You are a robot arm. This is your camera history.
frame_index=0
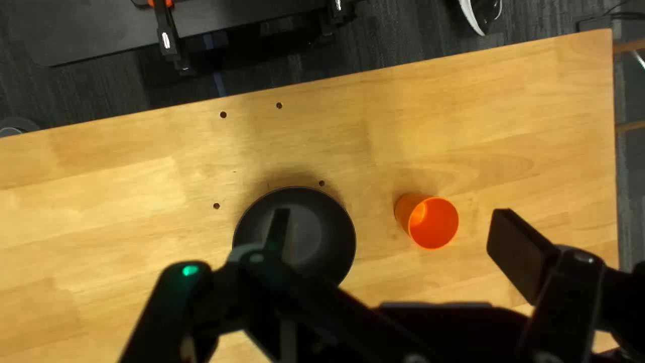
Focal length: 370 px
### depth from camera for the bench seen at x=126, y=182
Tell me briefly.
Roughly 52.3 cm.

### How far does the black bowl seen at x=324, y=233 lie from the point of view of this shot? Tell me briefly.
Close to 57.9 cm.

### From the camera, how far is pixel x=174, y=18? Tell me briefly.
I'd estimate 50.6 cm.

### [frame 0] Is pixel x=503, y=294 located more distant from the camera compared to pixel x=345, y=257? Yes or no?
yes

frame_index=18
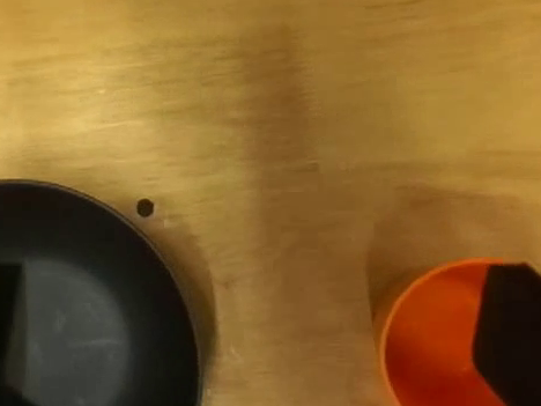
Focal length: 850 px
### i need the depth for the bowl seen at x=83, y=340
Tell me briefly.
That's 43.7 cm.

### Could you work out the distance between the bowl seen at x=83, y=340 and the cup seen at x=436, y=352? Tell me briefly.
The distance is about 17.7 cm.

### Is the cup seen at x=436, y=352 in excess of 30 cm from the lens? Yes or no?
yes

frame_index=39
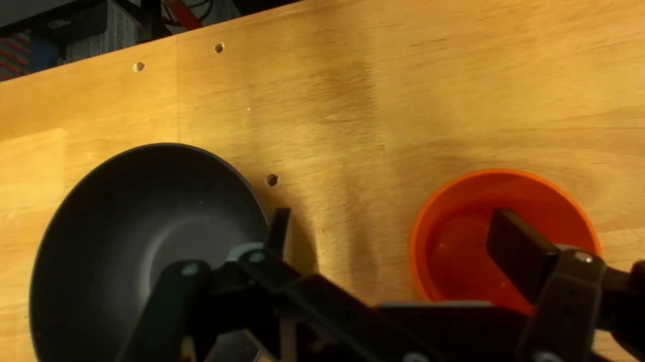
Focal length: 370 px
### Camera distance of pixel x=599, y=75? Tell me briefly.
I'd estimate 25.4 cm.

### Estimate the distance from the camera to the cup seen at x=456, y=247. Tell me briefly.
Maybe 25.0 cm.

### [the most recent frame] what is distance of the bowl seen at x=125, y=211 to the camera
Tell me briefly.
The bowl seen at x=125, y=211 sits about 28.1 cm away.

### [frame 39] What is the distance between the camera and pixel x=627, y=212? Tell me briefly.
Pixel x=627, y=212 sits about 23.4 cm away.

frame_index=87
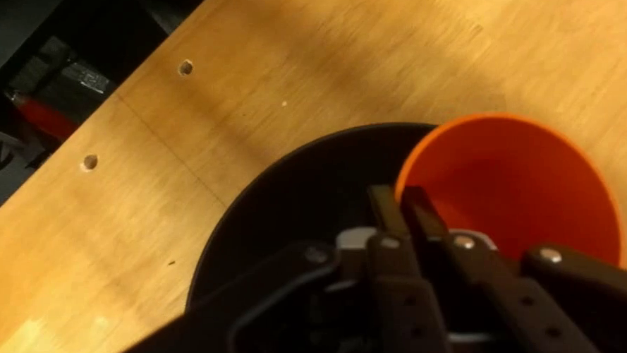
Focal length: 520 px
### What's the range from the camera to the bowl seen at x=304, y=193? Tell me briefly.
22.7 cm.

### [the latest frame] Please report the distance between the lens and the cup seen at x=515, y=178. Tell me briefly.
It's 19.9 cm away.

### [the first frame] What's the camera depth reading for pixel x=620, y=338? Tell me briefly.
11.4 cm from the camera.

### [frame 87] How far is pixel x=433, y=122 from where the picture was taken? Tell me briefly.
The depth is 28.5 cm.

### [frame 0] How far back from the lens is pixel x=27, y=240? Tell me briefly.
Looks like 51.4 cm.

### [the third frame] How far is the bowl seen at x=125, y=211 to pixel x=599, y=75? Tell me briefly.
Somewhere around 35.3 cm.

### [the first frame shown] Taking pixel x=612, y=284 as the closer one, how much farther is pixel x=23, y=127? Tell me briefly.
About 103.7 cm.

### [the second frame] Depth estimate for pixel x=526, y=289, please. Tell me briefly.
That's 15.6 cm.

